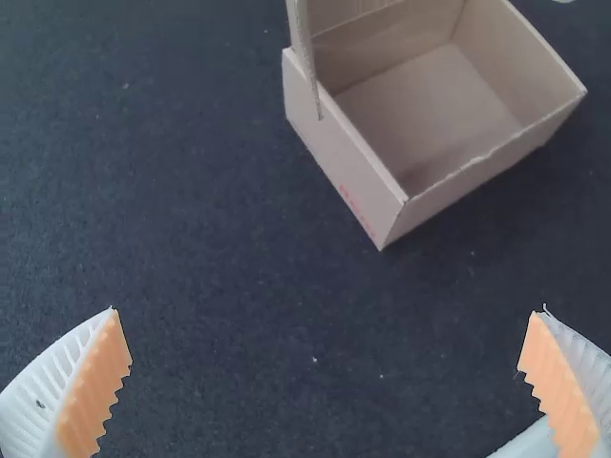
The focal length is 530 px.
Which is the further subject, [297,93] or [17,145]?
[17,145]

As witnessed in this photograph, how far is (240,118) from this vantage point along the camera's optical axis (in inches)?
15.57

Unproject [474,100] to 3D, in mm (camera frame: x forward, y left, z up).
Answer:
(411, -120, 114)

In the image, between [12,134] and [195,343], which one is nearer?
[195,343]

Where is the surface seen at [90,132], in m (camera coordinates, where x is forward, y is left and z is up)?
(0.385, 0.197, 0.088)

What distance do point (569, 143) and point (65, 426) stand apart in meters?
0.44

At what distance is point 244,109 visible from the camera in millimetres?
398

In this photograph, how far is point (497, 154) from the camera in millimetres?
320

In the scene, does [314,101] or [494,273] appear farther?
[494,273]

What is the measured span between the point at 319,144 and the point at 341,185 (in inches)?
1.28

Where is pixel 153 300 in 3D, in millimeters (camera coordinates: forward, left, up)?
(349, 123, -43)

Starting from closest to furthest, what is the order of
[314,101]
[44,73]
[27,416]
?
[27,416]
[314,101]
[44,73]

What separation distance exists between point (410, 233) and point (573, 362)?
27.7cm

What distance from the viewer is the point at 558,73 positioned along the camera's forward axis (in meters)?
0.33

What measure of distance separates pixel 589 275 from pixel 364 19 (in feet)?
0.86

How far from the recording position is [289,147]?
0.39m

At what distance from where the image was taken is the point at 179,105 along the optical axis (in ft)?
1.30

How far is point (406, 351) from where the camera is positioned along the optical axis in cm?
35.0

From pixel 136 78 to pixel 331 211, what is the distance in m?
0.20

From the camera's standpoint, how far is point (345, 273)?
1.195ft

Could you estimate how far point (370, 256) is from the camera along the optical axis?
369mm

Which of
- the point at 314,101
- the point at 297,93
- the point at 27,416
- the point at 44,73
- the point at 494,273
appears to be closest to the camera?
the point at 27,416

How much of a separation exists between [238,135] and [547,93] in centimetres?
24.0
